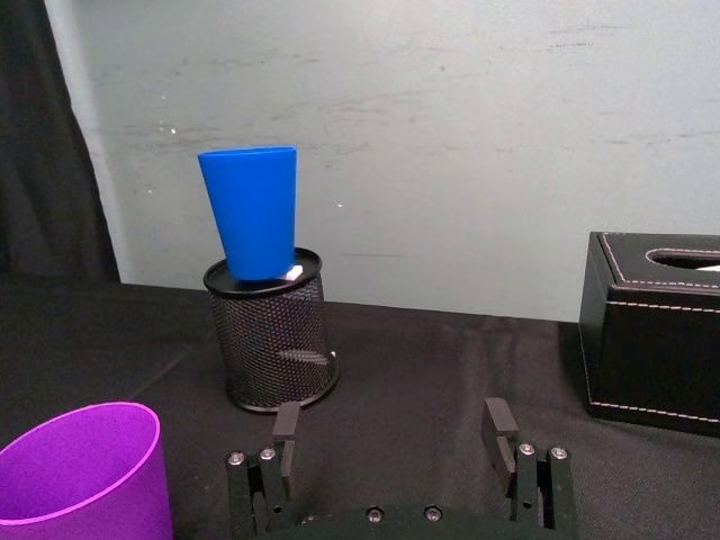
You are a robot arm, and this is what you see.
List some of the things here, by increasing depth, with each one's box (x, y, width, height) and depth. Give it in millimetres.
purple cup: [0, 402, 172, 138], 209 mm
black leather tissue box: [579, 233, 141, 203], 256 mm
blue cup: [198, 146, 99, 134], 264 mm
black mesh pen holder: [204, 249, 135, 163], 292 mm

